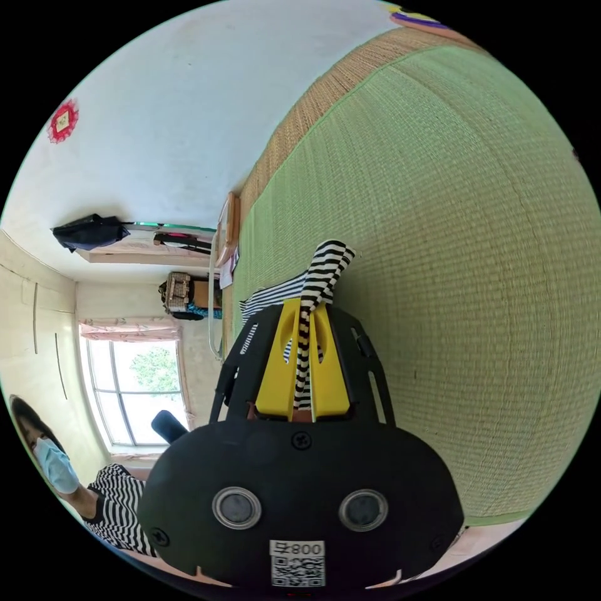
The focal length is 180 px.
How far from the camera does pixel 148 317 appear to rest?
2667mm

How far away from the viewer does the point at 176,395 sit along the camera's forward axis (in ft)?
9.370

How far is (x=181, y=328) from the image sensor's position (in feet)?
10.046

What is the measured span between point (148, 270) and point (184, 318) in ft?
3.744

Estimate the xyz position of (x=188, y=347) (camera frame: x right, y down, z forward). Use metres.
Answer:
(-2.377, 0.887, 3.125)

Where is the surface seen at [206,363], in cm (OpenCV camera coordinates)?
(-206.0, 124.5, 329.8)

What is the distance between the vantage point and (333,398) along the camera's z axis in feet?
0.207

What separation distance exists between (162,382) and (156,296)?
1.773 metres

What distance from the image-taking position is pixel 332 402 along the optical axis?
6.2 centimetres

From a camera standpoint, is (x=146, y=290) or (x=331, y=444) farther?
(x=146, y=290)

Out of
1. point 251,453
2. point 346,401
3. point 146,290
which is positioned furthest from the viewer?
point 146,290

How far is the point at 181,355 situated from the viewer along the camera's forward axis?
9.952 feet

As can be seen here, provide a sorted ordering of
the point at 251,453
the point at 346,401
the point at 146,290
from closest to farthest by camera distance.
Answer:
1. the point at 251,453
2. the point at 346,401
3. the point at 146,290

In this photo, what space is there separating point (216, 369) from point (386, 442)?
400.4 centimetres

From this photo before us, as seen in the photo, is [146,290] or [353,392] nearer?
[353,392]

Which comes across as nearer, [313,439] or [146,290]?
[313,439]

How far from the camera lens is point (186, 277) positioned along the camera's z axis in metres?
2.527

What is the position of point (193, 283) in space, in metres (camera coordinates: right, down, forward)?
(-1.919, -0.375, 2.710)

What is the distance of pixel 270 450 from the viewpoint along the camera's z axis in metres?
0.042

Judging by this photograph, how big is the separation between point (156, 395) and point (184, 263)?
9.360 ft

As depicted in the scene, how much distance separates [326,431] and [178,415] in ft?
14.726

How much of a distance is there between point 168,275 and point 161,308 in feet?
2.697

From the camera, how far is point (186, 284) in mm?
2526
